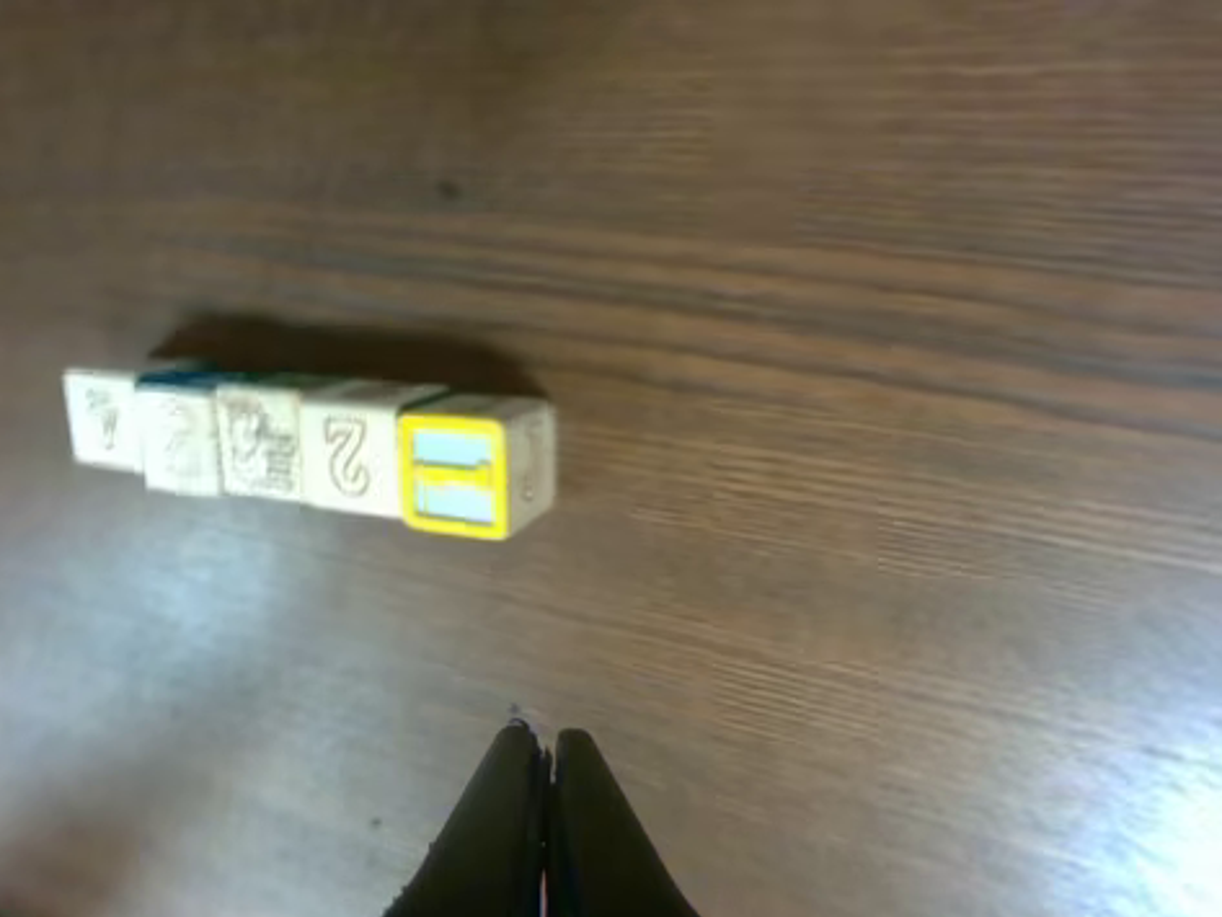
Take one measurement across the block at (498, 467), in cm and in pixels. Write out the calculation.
Actual size ≈ 4.1 cm
Edges: (401, 467), (556, 467)
Size in pixels = 556 - 401 = 155 px
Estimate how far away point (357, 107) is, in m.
0.23
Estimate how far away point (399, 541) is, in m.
0.26
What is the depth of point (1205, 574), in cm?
17.3
